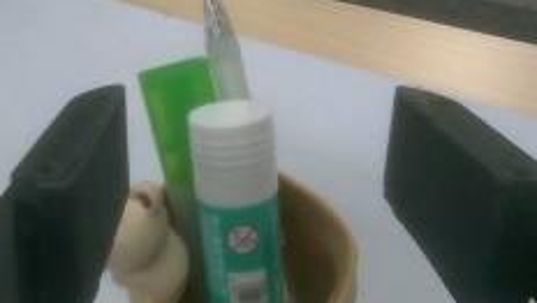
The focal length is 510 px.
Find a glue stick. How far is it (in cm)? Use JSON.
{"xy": [232, 126], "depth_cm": 14.4}
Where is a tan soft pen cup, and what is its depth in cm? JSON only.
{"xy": [320, 244], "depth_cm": 17.6}
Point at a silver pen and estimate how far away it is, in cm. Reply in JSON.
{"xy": [225, 58], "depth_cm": 16.5}
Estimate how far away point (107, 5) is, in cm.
43.1
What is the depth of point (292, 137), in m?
0.297
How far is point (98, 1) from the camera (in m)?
0.440
